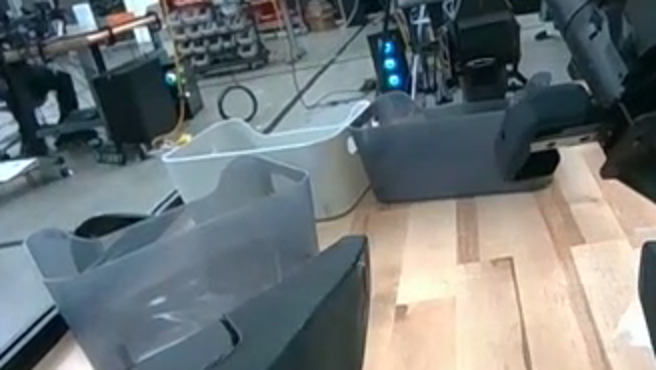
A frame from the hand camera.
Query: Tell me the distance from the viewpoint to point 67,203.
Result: 3.13 metres.
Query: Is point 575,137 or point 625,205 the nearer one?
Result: Point 575,137.
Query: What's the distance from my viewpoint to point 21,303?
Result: 2.39 metres.
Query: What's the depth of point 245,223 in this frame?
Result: 0.44 metres.
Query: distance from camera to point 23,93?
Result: 3.59 metres.
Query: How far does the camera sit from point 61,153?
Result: 3.79 metres.
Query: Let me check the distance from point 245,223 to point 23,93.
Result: 3.51 metres.
